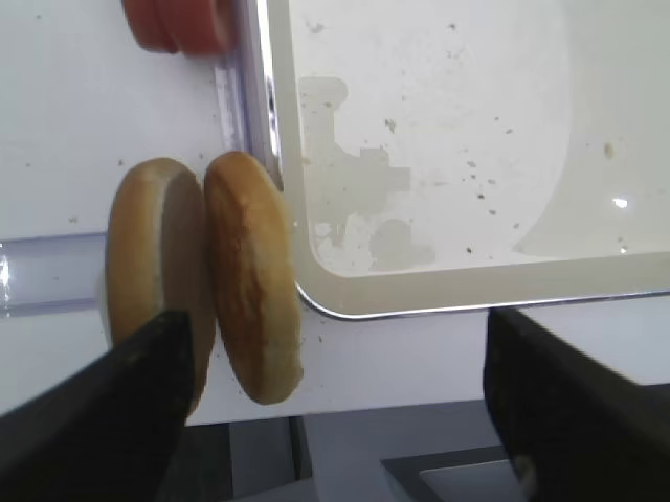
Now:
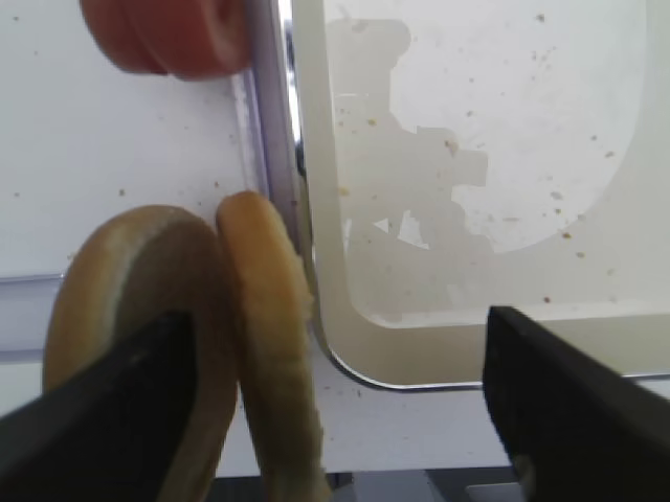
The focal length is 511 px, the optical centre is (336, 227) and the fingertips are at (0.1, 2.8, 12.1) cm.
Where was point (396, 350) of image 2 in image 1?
[352, 293]
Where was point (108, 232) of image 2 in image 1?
[142, 170]
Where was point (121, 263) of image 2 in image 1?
[159, 190]
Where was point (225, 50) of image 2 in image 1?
[220, 32]
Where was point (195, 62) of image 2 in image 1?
[200, 39]
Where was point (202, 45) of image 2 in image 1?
[206, 26]
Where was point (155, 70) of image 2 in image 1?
[169, 47]
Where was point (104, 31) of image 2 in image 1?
[135, 12]
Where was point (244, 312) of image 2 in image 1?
[244, 227]
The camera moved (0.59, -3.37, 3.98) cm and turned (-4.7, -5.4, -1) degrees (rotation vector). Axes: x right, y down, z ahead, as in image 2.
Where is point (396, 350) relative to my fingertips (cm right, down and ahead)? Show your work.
Match in image 1: (352, 293)
Lens distortion: small
Without the rotation = (352, 293) rotated by (4.7, 5.4, 1) degrees = (399, 252)
Parallax in y = 252 − 350 = -98 px
Pixels from centre = 252 − 227 = 25 px
Depth = (focal length × move down − pixels from centre × move ahead) / parallax = (511 × (-3.37) − 25 × 3.98) / (-98) = (-1722.07 − 99.5) / (-98) = -1821.57 / (-98) = 18.6 cm
Right of the camera = (x − centre x) × depth / focal length = (396 − 336) × 18.6 / 511 = 2.2 cm
Down from the camera = (y − centre y) × depth / focal length = (350 − 227) × 18.6 / 511 = 4.5 cm
From the fingertips = (right, down, depth) − fingertips = (2.2, 4.5, 18.6) − (0.1, 2.8, 12.1) = (2.1, 1.7, 6.5) cm
Between the fingers? no
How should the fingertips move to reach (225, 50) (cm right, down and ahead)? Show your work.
Match in image 1: (220, 32)
Lens distortion: small
Without the rotation = (220, 32) rotated by (4.7, 5.4, 1) degrees = (270, -16)
Parallax in y = -16 − 50 = -66 px
Pixels from centre = -16 − 227 = -243 px
Depth = (focal length × move down − pixels from centre × move ahead) / parallax = (511 × (-3.37) − (-243) × 3.98) / (-66) = (-1722.07 − (-967.14)) / (-66) = -754.93 / (-66) = 11.4 cm
Right of the camera = (x − centre x) × depth / focal length = (225 − 336) × 11.4 / 511 = -2.5 cm
Down from the camera = (y − centre y) × depth / focal length = (50 − 227) × 11.4 / 511 = -3.9 cm
From the fingertips = (right, down, depth) − fingertips = (-2.5, -3.9, 11.4) − (0.1, 2.8, 12.1) = (-2.6, -6.7, -0.7) cm
Between the fingers? no
